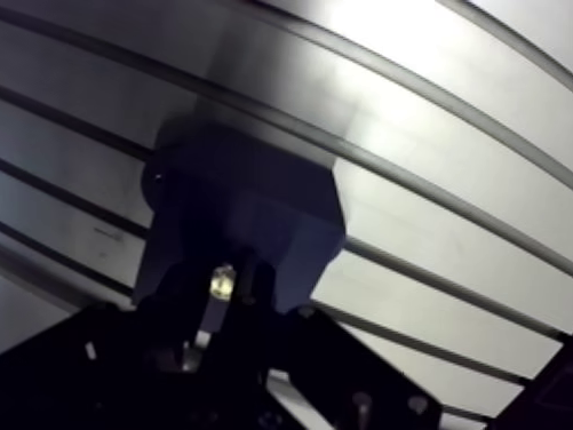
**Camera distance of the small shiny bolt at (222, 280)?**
6.9 in

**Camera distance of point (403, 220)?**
9.8 in

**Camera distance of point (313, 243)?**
6.9 in

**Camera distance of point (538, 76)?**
8.1 in

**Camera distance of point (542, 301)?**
10.4 in

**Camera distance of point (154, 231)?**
7.0 in

